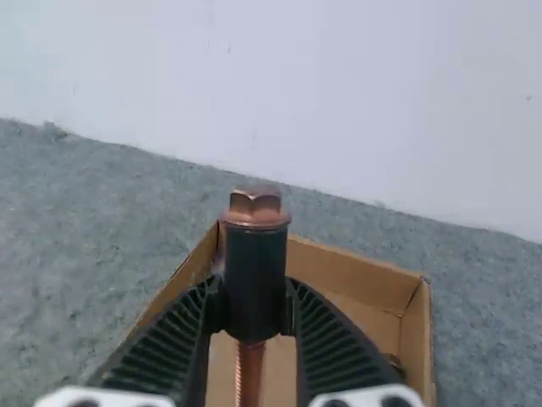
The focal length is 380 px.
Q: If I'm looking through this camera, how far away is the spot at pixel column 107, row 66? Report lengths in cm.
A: 43.0
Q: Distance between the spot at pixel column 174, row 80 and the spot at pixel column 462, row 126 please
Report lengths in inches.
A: 11.6
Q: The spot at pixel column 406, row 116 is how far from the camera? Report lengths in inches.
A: 14.2
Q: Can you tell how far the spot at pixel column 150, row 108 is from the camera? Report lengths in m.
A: 0.442
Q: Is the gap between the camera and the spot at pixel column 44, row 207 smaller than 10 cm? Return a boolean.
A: False
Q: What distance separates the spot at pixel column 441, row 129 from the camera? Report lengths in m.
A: 0.357
